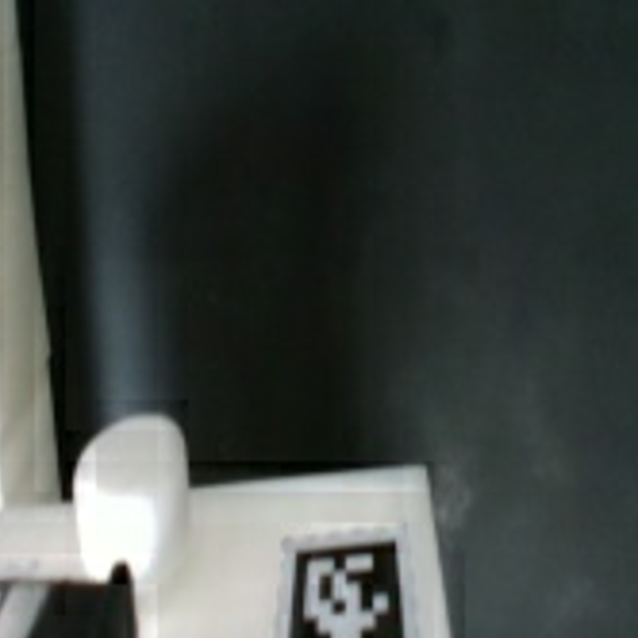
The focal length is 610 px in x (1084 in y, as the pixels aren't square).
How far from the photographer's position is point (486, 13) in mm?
162

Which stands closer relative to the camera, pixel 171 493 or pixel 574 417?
pixel 171 493

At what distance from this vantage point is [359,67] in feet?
0.546

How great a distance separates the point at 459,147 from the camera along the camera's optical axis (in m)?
0.169

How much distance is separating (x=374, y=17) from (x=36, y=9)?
0.091 meters

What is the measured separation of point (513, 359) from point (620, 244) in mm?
36

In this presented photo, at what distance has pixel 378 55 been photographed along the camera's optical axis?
166 mm

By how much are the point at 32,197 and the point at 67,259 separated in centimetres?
1.3

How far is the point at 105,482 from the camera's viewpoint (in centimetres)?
10.6

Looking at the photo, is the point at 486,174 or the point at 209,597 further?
the point at 486,174

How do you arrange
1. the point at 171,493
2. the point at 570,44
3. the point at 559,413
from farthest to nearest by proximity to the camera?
the point at 559,413 → the point at 570,44 → the point at 171,493

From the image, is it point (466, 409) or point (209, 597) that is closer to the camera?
point (209, 597)

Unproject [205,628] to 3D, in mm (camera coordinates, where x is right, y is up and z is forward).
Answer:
(-20, -31, 110)

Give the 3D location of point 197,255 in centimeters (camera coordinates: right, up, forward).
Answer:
(-3.5, 1.0, 17.9)

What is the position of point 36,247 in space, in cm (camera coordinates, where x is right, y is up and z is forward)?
(-8.1, 1.2, 18.0)

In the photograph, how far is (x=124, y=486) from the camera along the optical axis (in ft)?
0.346

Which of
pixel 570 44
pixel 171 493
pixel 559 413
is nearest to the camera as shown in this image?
pixel 171 493

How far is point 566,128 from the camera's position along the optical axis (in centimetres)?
16.7

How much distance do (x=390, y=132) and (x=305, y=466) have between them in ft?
0.212

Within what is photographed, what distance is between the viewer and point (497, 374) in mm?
182

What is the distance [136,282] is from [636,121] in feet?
0.476

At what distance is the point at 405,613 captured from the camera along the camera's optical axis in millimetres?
107
